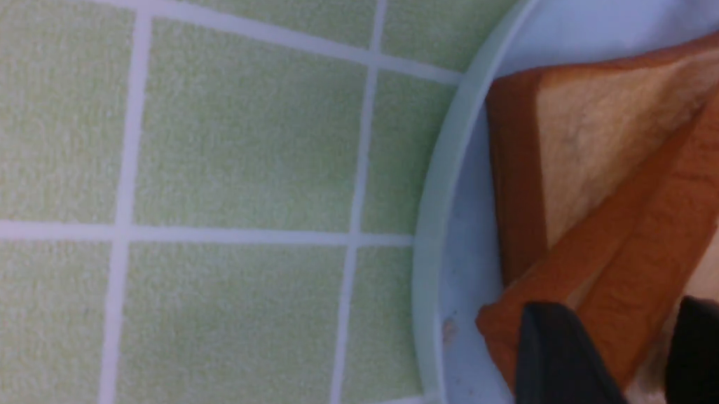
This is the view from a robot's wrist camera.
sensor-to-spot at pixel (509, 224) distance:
15.8 centimetres
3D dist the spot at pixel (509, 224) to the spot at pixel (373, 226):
3.7 centimetres
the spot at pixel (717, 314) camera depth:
10.6 centimetres
